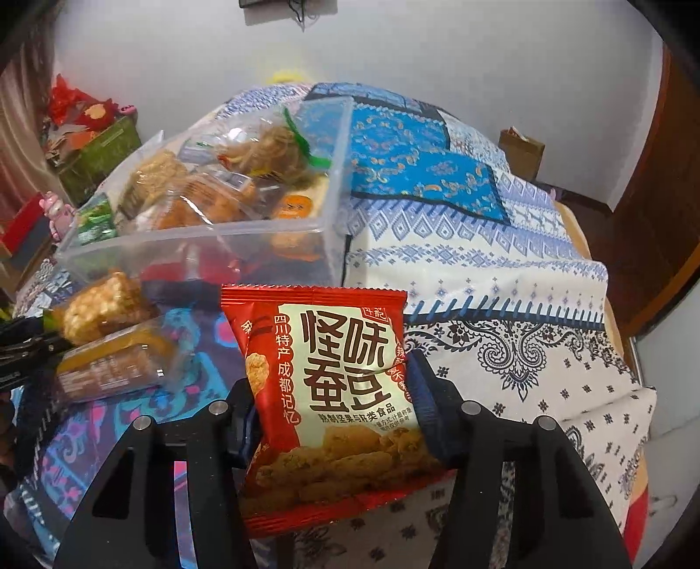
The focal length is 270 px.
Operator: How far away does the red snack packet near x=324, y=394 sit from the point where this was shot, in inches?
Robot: Approximately 3.3 inches.
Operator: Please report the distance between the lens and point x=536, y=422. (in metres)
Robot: The depth is 0.063 metres.
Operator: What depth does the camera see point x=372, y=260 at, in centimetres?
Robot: The depth is 18.0 centimetres.
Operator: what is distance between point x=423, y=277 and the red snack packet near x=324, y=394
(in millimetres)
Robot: Around 105 millimetres.
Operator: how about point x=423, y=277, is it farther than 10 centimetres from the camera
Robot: yes
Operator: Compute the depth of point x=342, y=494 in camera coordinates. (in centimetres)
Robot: It's about 6.6 centimetres away.
